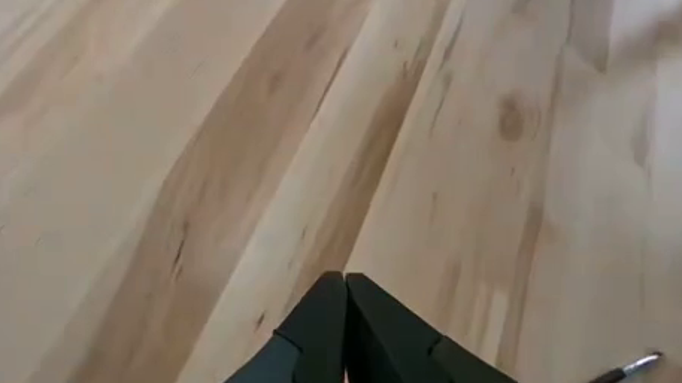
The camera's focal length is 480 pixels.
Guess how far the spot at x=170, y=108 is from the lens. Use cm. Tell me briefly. The depth at the spot at x=170, y=108 is 21.1 centimeters.
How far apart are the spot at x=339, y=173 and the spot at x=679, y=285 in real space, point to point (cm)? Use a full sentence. The distance from the spot at x=339, y=173 to the spot at x=679, y=285 is 23.9 centimeters.
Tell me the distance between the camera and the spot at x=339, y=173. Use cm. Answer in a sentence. The distance between the camera and the spot at x=339, y=173 comes out to 23.7 centimeters.
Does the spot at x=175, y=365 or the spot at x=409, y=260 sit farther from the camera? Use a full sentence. As for the spot at x=175, y=365 and the spot at x=409, y=260, the farther away is the spot at x=409, y=260.
